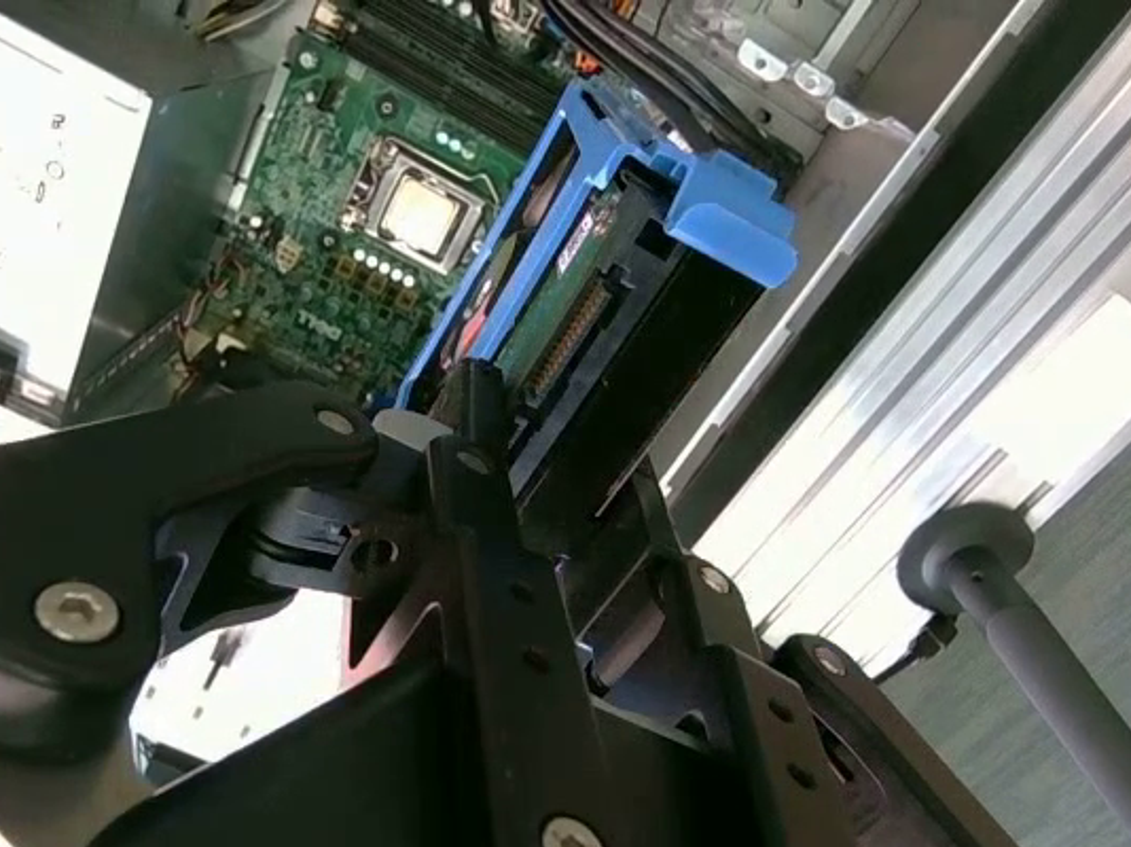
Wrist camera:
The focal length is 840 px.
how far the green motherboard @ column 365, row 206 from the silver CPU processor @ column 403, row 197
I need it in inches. 0.8 inches
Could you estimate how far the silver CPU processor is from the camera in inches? 16.9 inches
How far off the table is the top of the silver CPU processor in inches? 0.9 inches
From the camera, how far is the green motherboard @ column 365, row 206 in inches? 17.1 inches
